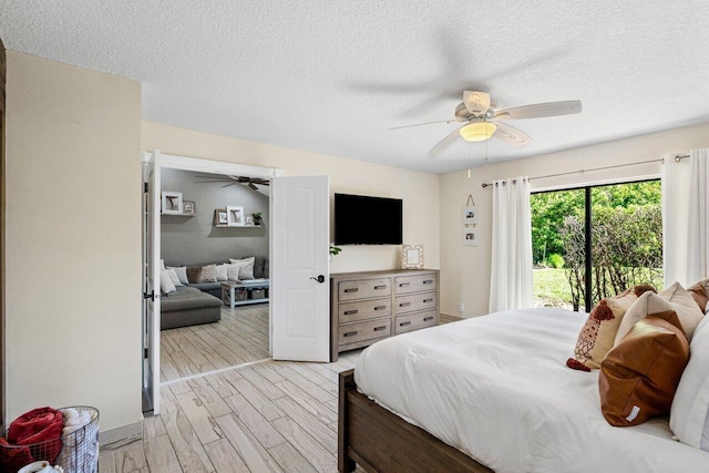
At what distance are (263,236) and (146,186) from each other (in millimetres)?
5626

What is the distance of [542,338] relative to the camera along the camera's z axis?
2.07 metres

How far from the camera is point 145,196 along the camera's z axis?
9.18 feet

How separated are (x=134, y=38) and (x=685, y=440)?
117 inches

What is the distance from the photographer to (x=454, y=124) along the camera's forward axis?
326cm

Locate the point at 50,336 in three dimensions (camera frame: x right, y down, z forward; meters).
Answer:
(-1.85, 0.61, 2.03)

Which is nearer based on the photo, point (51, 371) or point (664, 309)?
point (664, 309)

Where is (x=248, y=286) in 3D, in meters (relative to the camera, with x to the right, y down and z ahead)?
(-2.11, 1.00, 6.66)

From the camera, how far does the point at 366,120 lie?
313 cm

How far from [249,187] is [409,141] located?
5.42 m

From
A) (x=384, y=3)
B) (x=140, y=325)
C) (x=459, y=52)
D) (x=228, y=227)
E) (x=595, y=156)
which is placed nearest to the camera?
(x=384, y=3)

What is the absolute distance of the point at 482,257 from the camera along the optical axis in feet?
16.6

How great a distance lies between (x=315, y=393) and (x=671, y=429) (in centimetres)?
244

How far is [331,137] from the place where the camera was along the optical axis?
3.67m

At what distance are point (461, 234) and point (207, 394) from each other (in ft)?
13.6

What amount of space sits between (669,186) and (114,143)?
4853 mm

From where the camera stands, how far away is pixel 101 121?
222cm

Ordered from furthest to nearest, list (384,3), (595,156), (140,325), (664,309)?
(595,156) → (140,325) → (384,3) → (664,309)

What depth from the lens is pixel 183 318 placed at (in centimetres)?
514

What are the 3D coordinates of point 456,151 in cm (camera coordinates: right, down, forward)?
(129, -107, 419)

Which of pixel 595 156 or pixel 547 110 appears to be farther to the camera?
pixel 595 156

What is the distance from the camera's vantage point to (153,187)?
2.68 meters

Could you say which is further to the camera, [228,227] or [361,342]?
[228,227]
